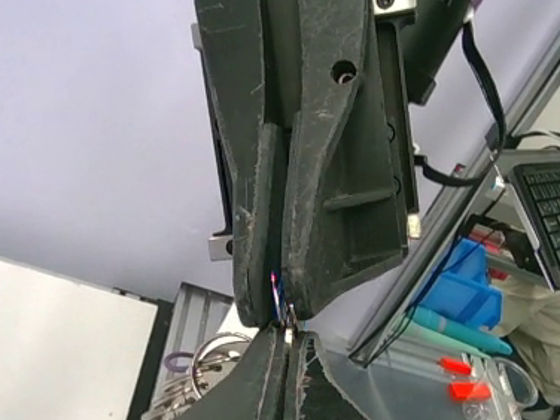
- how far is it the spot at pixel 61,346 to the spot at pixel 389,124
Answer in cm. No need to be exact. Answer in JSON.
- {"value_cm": 63}
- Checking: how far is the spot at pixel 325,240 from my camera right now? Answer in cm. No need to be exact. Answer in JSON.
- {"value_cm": 17}
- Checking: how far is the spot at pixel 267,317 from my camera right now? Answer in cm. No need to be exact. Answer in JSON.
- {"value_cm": 14}
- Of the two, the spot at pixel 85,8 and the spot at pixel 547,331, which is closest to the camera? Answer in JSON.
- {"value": "spot at pixel 85,8"}
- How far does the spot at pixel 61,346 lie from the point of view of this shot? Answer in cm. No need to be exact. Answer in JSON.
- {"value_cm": 72}
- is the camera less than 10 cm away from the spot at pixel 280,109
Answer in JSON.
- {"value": false}
